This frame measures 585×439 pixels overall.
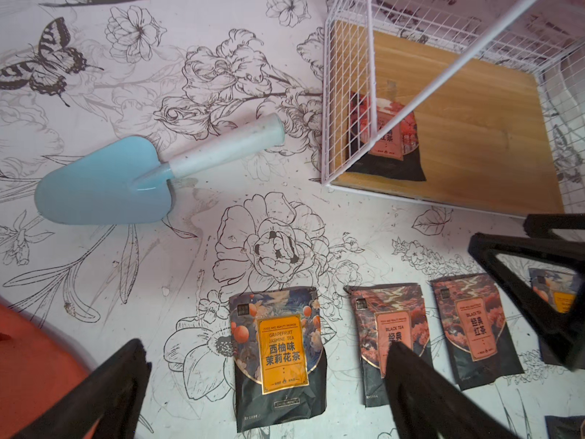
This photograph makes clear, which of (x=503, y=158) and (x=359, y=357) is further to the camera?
(x=503, y=158)

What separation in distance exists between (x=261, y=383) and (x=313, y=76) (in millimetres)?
281

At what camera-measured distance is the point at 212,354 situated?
0.188 metres

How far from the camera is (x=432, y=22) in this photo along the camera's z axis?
34.0 centimetres

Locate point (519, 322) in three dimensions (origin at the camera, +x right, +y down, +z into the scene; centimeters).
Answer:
(22.8, 9.8, 27.8)

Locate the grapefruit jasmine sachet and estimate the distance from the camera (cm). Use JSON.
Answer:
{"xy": [278, 354], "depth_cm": 19.5}

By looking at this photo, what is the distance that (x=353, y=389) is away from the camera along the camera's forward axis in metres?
0.215

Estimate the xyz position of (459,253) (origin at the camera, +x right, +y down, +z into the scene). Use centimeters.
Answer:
(17.0, 3.3, 27.6)

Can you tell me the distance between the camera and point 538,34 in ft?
1.313

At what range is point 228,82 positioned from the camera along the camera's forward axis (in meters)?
0.241

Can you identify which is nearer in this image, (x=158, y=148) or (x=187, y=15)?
(x=158, y=148)

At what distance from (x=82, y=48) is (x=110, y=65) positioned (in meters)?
0.029

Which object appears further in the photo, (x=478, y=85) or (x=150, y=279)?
(x=478, y=85)

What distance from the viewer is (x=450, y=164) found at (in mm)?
275

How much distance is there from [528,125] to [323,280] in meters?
0.313

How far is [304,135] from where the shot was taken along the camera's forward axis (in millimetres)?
253

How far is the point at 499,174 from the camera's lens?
0.291 m

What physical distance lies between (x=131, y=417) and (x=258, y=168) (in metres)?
0.187
